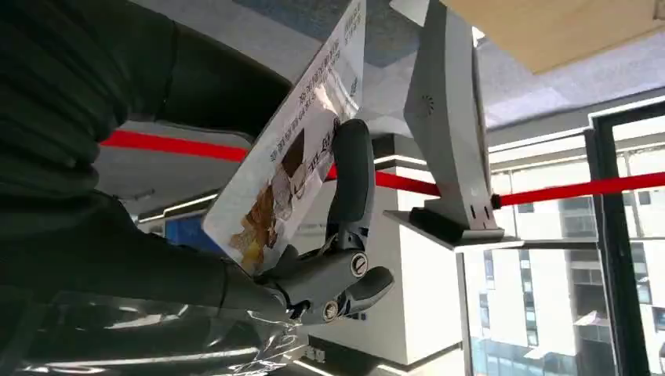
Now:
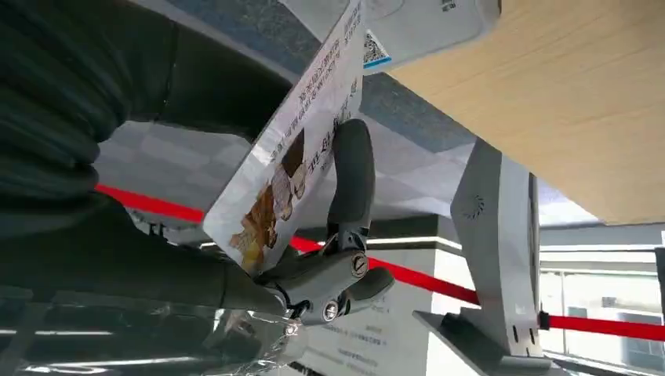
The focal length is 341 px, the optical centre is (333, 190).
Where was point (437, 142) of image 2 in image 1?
[383, 55]
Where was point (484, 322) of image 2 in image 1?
[445, 208]
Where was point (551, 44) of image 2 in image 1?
out of view
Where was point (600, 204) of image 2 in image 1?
[529, 50]
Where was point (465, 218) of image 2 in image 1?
[418, 120]
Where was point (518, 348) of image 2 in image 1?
[476, 223]
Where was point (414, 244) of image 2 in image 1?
[375, 166]
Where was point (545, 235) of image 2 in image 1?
[491, 136]
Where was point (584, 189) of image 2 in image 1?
[514, 33]
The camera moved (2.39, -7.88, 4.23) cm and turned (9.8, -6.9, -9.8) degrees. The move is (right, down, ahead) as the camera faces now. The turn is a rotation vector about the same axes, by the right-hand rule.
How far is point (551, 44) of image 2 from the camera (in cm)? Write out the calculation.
In image 1: out of view, so can't triangulate
Depth ≈ 19.6 cm
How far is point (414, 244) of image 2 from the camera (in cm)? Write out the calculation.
In image 1: (375, 166)
Lens distortion: small
Corrected for the turn = (375, 166) rotated by (-9.8, 6.9, 9.8) degrees = (416, 236)
Parallax in y = 236 − 244 = -8 px, too small to triangulate
Depth ≈ 329.3 cm
